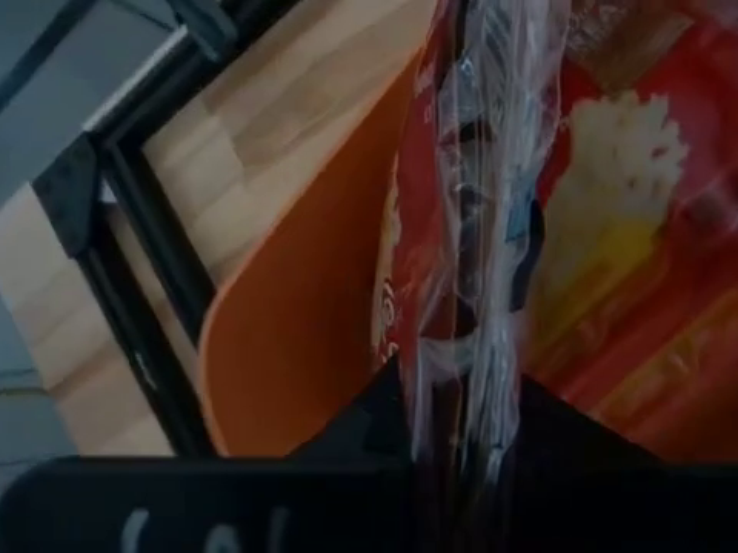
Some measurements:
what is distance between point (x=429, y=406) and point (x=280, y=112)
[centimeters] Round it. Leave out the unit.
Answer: 25
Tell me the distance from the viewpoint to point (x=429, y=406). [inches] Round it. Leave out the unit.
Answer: 3
